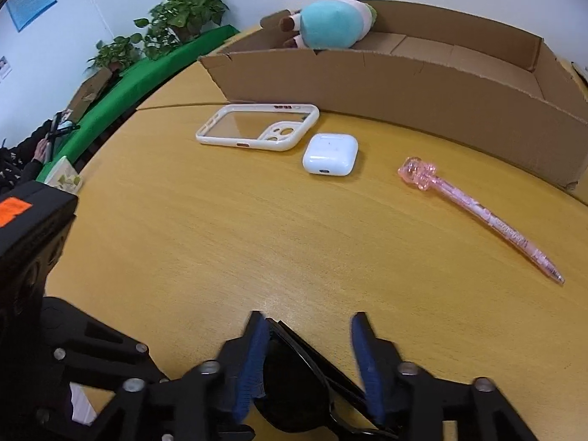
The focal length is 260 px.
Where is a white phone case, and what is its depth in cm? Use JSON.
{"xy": [259, 127], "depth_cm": 27.2}
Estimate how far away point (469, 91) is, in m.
0.147
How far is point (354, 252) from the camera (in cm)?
17.6
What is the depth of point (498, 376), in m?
0.113
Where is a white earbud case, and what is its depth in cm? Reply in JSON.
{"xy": [330, 155], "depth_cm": 20.1}
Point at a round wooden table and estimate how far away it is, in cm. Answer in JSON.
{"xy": [268, 233], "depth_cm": 20.0}
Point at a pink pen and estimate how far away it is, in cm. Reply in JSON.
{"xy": [480, 212], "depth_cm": 15.8}
